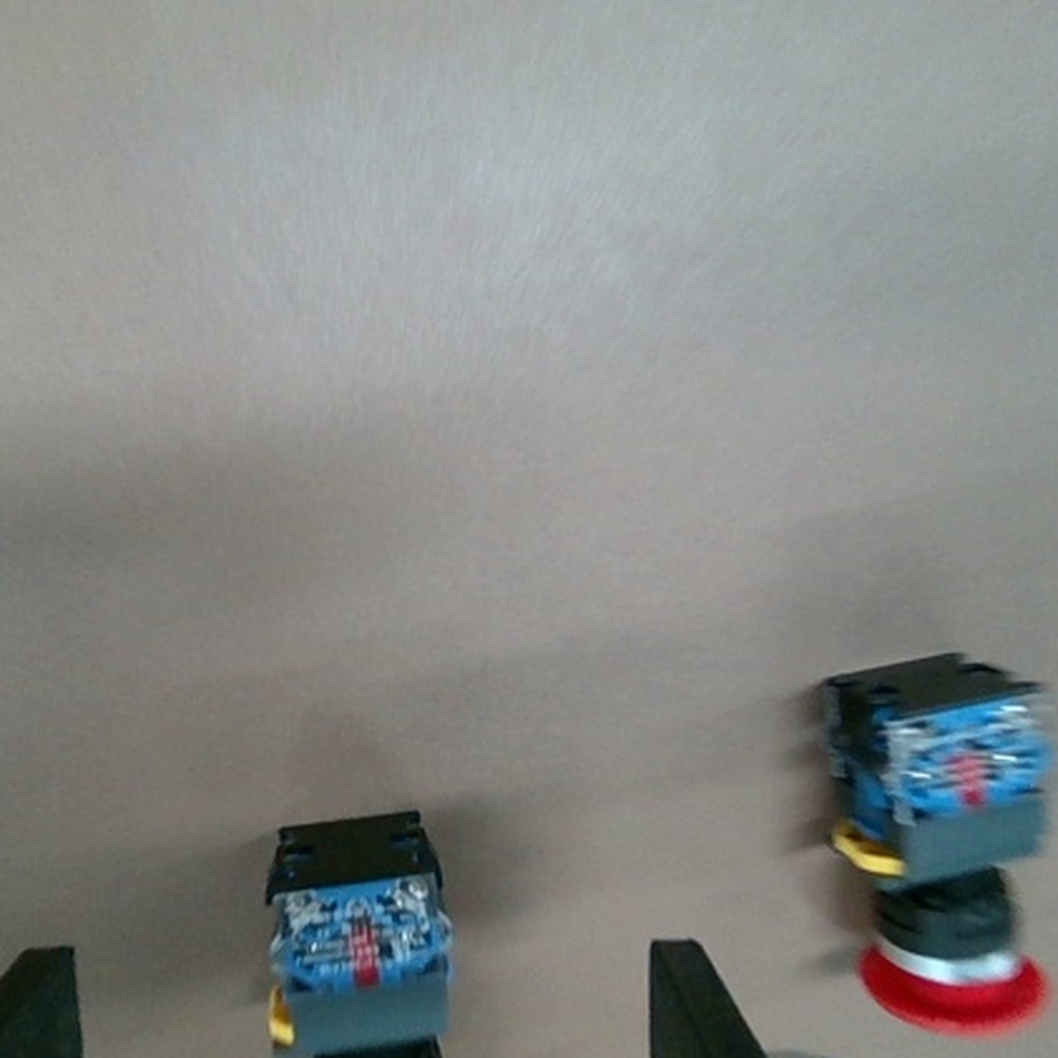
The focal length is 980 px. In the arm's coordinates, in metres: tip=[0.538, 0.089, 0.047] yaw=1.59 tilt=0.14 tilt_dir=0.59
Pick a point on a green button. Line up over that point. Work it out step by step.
Green button: pixel (365, 1006)
Where the gripper would land: (359, 855)
Error right in the picture ~ 0.000 m
Error up in the picture ~ -0.029 m
Picture right, in the arm's axes = (cos(yaw), sin(yaw)) = (cos(1.59), sin(1.59)) = (-0.019, 1.000)
Picture up, in the arm's axes = (-sin(yaw), cos(yaw)) = (-1.000, -0.019)
Move = error right * picture right + error up * picture up = 0.000 * (-0.019, 1.000) + (-0.029) * (-1.000, -0.019) = (0.029, 0.001) m
New position = tip + move = (0.538, 0.089) + (0.029, 0.001) = (0.567, 0.090) m
Distance to move = sqrt(0.029**2 + 0.001**2) = 0.029 m
Lined up to begin with (within 0.02 m)? 0.029 >= 0.02, so no
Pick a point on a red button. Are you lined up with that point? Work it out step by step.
Red button: pixel (938, 845)
Where the gripper would land: (359, 855)
Error right in the picture ~ 0.120 m
Error up in the picture ~ 0.000 m
Picture right, in the arm's axes = (cos(yaw), sin(yaw)) = (cos(1.59), sin(1.59)) = (-0.019, 1.000)
Picture up, in the arm's axes = (-sin(yaw), cos(yaw)) = (-1.000, -0.019)
Move = error right * picture right + error up * picture up = 0.120 * (-0.019, 1.000) + 0.000 * (-1.000, -0.019) = (-0.002, 0.120) m
New position = tip + move = (0.538, 0.089) + (-0.002, 0.120) = (0.536, 0.209) m
Distance to move = sqrt((-0.002)**2 + 0.120**2) = 0.120 m
Lined up (within 0.02 m)? 0.120 >= 0.02, so no
